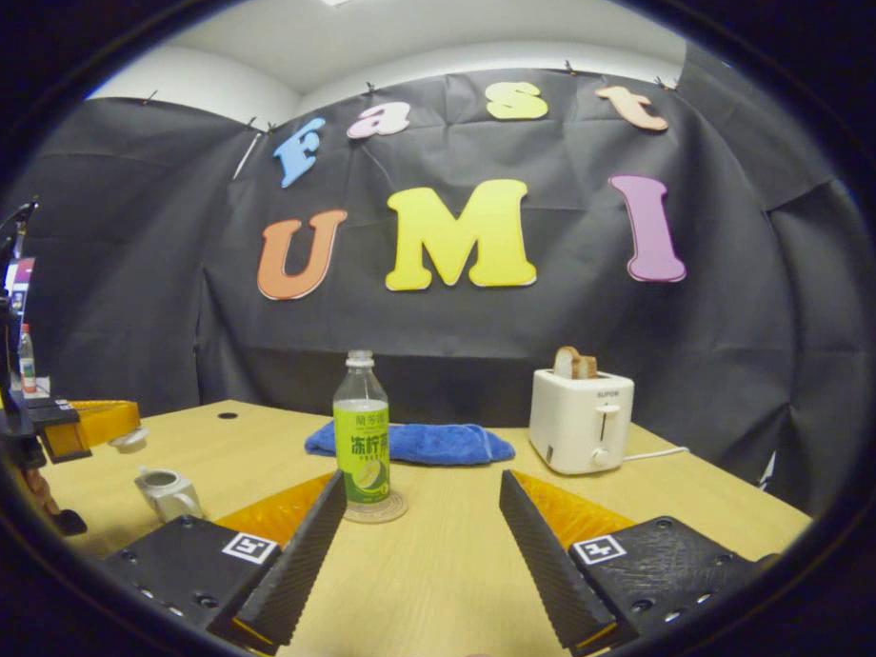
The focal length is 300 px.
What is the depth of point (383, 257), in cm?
73.8
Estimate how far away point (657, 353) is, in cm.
51.7
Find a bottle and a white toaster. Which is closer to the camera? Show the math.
Bottle: at (359, 402), depth ≈ 30.8 cm
White toaster: at (579, 407), depth ≈ 37.4 cm
Compare the depths: 30.8 < 37.4
Closer to the camera: bottle
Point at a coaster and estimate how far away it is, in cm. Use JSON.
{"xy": [380, 511], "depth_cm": 31.1}
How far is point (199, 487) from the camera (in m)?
0.287
